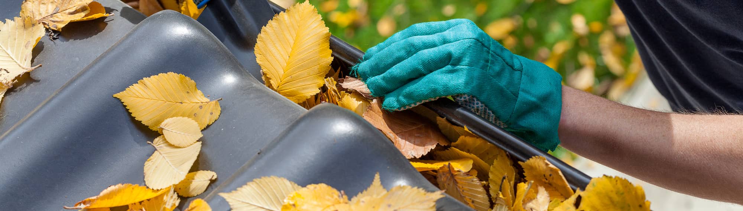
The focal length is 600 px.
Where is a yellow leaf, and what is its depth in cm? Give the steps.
Pixel: (168, 100)
Opposite edges: (113, 94), (220, 108)
Size in the image = √((220 − 113)² + (108 − 94)²) = 108 px
Physical size ≈ 9.8 cm
Depth = focal length × physical size / size in the image = 600 × 9.8 / 108 = 54.4 cm
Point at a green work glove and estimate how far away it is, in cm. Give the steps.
Pixel: (465, 77)
Opposite edges: (368, 49), (560, 105)
Size in the image = √((560 − 368)² + (105 − 49)²) = 200 px
Physical size ≈ 20.3 cm
Depth = focal length × physical size / size in the image = 600 × 20.3 / 200 = 60.9 cm
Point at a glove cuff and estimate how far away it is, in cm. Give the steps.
Pixel: (538, 105)
Opposite edges: (537, 147), (538, 62)
Size in the image = √((538 − 537)² + (147 − 62)²) = 85 px
Physical size ≈ 8.9 cm
Depth = focal length × physical size / size in the image = 600 × 8.9 / 85 = 62.8 cm
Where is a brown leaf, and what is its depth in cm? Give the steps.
Pixel: (405, 130)
Opposite edges: (366, 110), (446, 144)
Size in the image = √((446 − 366)² + (144 − 110)²) = 87 px
Physical size ≈ 8.5 cm
Depth = focal length × physical size / size in the image = 600 × 8.5 / 87 = 58.6 cm
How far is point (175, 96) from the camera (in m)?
0.550
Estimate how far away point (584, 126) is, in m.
0.644
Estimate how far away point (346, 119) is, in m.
0.495
